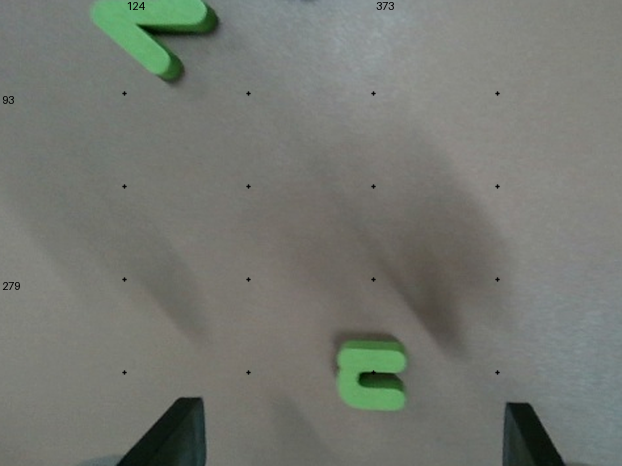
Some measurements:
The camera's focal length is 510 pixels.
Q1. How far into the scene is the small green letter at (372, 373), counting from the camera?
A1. About 18.9 cm.

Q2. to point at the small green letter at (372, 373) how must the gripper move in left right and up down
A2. 0.5 cm to the right, then 0.8 cm up.

